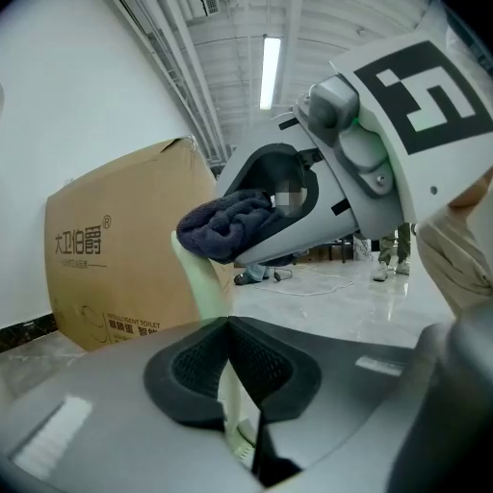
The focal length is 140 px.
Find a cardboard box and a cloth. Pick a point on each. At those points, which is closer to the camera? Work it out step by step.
Cardboard box: at (116, 279), depth ≈ 29.9 cm
Cloth: at (217, 230), depth ≈ 11.3 cm
Compare the depths: 11.3 < 29.9
Closer to the camera: cloth
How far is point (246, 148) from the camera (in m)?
0.118
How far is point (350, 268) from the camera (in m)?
1.691
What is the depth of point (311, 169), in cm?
9.9
